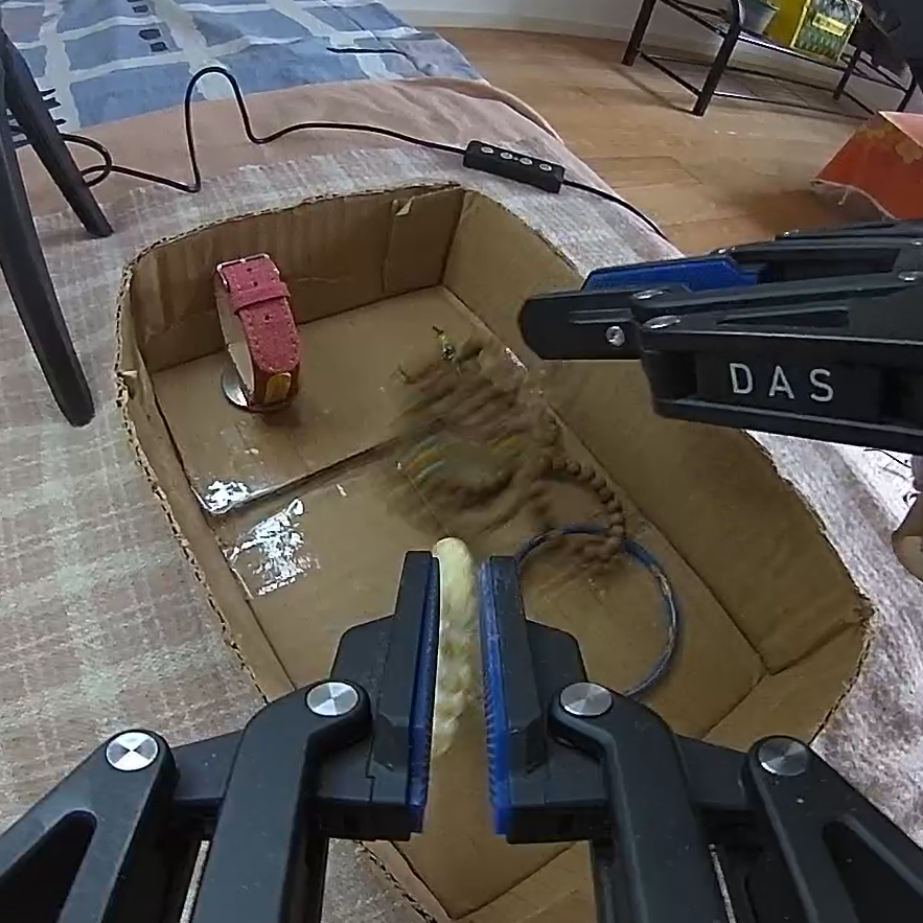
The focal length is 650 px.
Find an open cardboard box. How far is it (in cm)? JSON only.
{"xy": [715, 503], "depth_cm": 22.9}
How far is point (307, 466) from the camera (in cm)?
24.0
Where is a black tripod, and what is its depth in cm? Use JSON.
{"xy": [1, 168], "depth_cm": 18.6}
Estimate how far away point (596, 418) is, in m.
0.268
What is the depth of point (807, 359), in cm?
9.1
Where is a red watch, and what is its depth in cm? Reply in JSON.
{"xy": [261, 331], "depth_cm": 21.3}
